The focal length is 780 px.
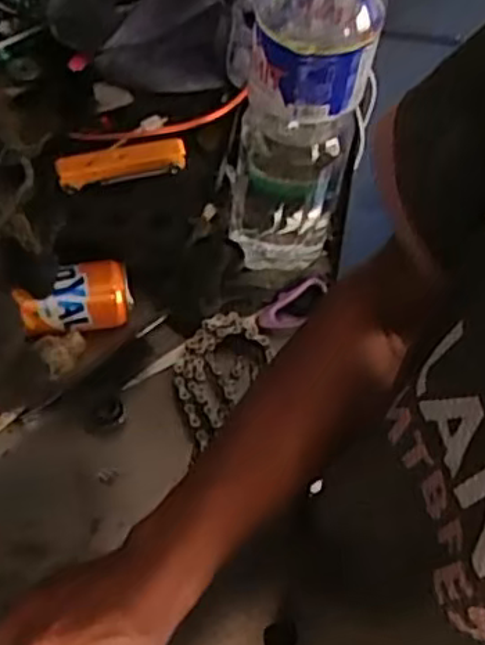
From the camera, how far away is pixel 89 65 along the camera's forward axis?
2.439 ft

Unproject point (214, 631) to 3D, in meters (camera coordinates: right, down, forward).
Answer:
(-0.021, 0.227, 0.546)

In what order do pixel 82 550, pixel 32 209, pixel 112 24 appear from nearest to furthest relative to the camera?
pixel 82 550 < pixel 32 209 < pixel 112 24

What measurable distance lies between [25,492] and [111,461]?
2.83 inches

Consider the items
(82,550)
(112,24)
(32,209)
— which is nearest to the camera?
(82,550)

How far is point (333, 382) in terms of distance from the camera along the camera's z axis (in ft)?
1.540

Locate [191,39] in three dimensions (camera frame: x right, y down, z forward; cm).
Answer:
(-5.1, -26.2, 76.3)

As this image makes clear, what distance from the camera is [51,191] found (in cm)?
67.9

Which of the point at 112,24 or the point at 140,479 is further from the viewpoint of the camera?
the point at 112,24

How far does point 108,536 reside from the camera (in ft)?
1.903

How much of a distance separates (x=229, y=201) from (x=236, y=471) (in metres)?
0.361

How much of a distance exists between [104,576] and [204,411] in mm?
225

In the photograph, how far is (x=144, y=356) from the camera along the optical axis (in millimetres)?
652

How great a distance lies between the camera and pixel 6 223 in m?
0.638

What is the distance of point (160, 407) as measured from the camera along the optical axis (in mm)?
649

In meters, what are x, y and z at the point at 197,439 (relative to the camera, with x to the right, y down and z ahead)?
(-0.037, 0.096, 0.619)

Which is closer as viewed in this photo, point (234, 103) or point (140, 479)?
point (140, 479)

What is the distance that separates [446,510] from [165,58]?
22.60 inches

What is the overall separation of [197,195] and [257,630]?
0.366 metres

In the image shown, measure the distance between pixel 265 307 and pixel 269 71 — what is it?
0.686 ft

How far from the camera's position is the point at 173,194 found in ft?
2.272

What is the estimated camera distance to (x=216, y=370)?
2.155ft
